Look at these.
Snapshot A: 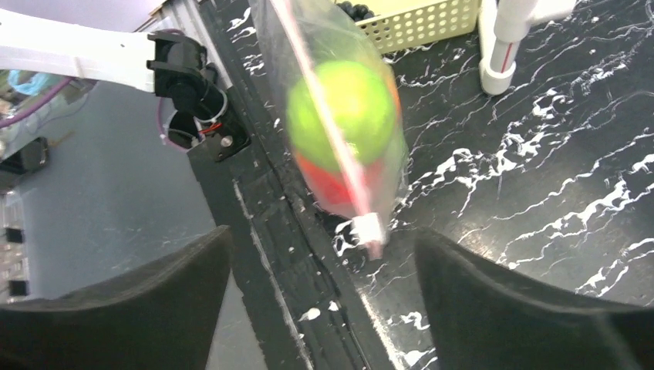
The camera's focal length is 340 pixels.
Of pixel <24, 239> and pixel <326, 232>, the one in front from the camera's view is pixel <326, 232>.
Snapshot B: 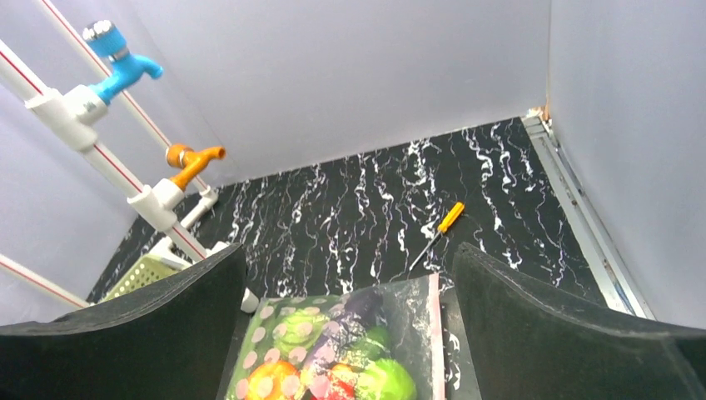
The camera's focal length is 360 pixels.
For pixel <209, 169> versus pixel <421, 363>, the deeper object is pixel <209, 169>.
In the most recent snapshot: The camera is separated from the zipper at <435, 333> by 545 millimeters.
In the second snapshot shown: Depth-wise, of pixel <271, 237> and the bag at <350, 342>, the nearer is the bag at <350, 342>.
